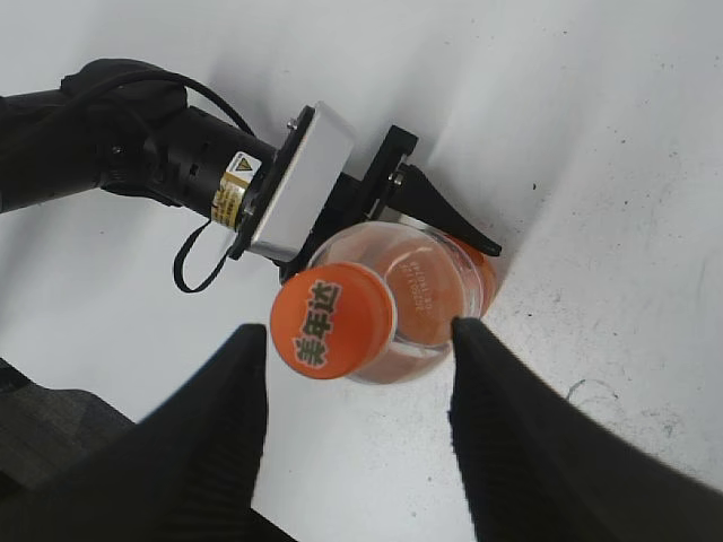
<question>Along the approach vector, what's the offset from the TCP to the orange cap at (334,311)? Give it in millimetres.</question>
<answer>17 mm.</answer>
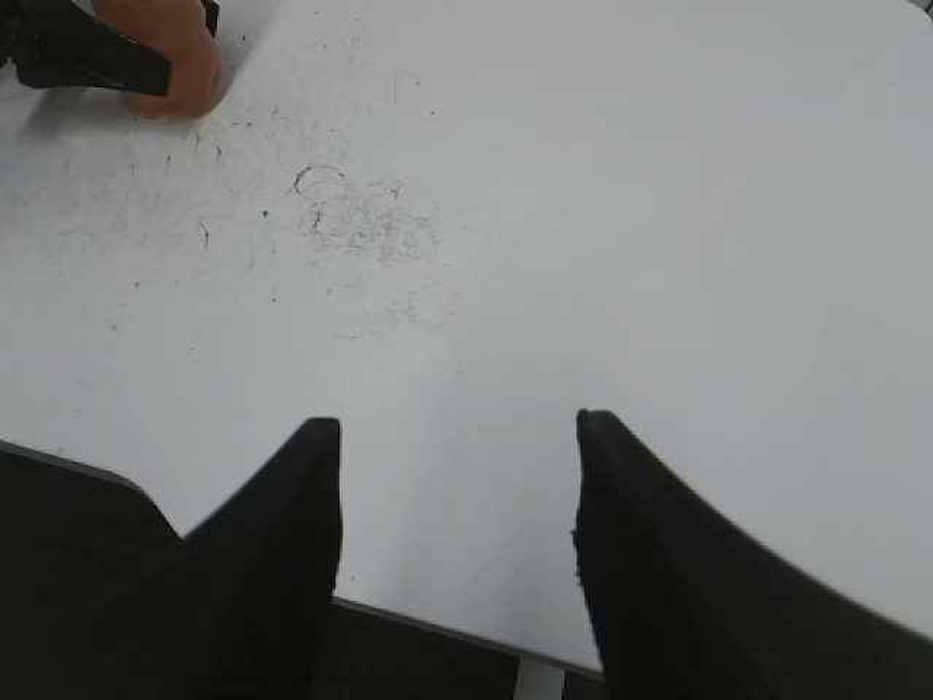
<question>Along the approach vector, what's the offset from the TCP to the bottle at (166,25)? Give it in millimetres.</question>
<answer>311 mm.</answer>
